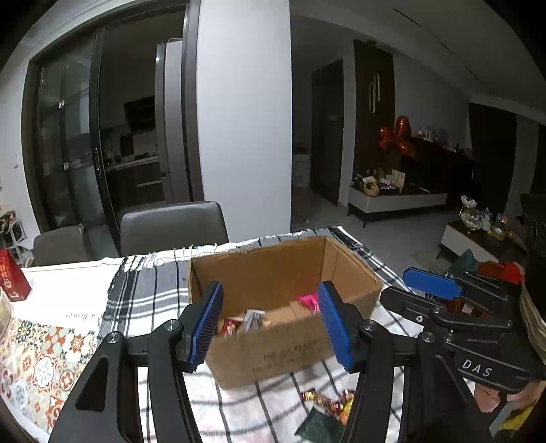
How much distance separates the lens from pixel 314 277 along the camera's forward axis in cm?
38.2

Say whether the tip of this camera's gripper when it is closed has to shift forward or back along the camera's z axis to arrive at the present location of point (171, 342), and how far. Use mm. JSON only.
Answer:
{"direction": "back", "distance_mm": 63}

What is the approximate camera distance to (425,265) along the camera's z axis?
155.6cm

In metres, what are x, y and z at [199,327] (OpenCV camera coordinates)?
(-0.031, 0.042, 0.080)

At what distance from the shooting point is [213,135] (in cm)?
113.2

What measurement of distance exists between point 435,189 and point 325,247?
3.355 metres

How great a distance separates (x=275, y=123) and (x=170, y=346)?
1340 millimetres

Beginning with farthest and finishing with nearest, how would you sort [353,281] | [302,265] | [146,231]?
[146,231] → [302,265] → [353,281]

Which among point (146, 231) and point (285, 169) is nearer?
point (146, 231)

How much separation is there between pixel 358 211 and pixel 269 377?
245.1 cm

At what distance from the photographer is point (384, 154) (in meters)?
2.259

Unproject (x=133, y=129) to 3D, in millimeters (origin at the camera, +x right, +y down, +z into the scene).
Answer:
(-2262, -1694, 2616)

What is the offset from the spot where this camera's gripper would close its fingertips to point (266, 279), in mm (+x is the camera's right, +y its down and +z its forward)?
(-6, 45, 216)

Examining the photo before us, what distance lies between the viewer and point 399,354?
0.061 metres

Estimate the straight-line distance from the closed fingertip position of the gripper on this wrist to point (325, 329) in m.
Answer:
0.139

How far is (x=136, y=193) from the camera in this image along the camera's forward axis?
282.4 cm

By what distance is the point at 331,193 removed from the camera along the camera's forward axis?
9.651 feet

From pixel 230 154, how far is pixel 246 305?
1070 mm

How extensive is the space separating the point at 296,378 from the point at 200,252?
16.79 inches

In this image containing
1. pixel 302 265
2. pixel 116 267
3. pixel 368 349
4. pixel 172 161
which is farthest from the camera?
pixel 172 161

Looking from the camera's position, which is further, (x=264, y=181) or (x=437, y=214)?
(x=437, y=214)

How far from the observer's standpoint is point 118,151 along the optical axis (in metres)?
2.707

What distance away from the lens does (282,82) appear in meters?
1.071

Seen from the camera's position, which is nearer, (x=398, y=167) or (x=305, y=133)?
(x=398, y=167)

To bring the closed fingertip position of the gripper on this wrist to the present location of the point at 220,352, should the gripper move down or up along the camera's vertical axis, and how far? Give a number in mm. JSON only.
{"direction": "down", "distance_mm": 89}

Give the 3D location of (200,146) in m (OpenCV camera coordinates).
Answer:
(-0.420, -0.515, 1.141)

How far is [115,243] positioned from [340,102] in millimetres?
2937
